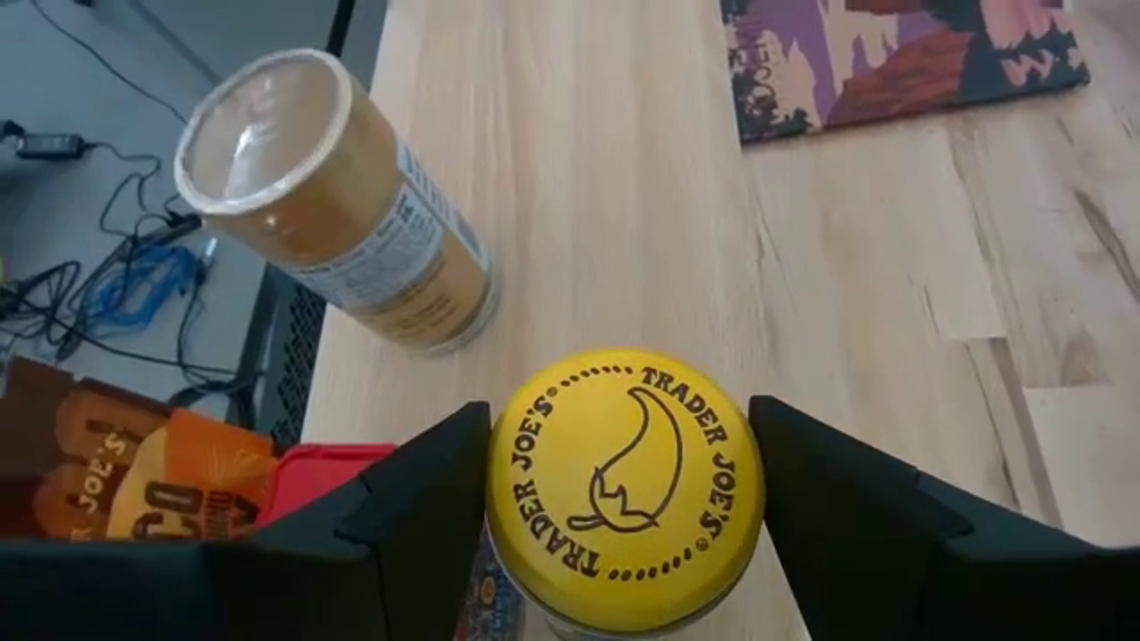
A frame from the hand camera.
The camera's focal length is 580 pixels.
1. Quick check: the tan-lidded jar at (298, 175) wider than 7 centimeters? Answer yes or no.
no
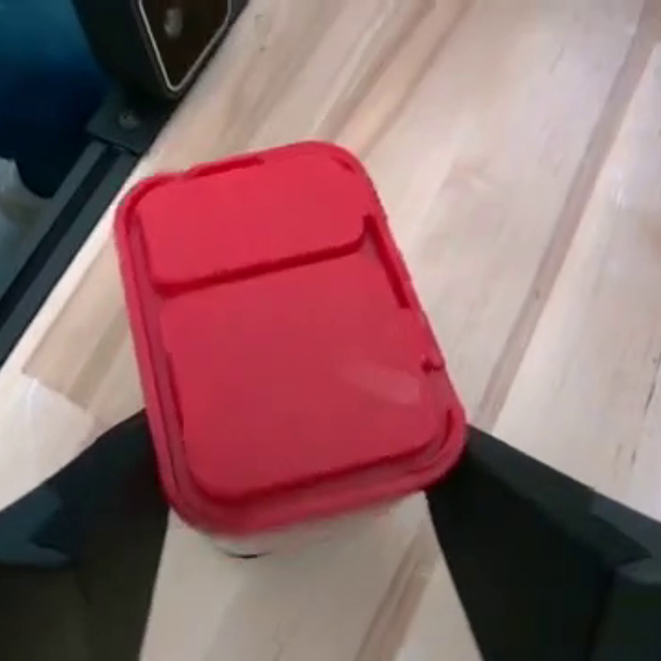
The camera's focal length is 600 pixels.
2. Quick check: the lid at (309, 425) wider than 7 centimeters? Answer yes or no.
no
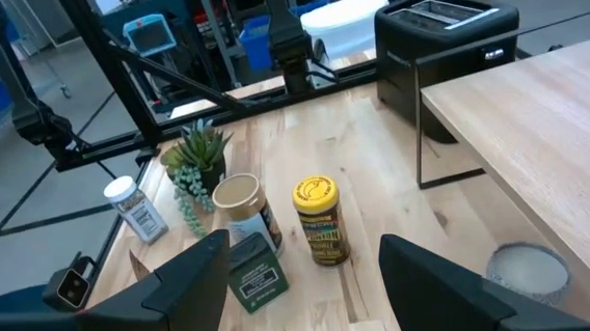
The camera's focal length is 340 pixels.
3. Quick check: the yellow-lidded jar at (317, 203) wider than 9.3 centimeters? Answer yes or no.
no
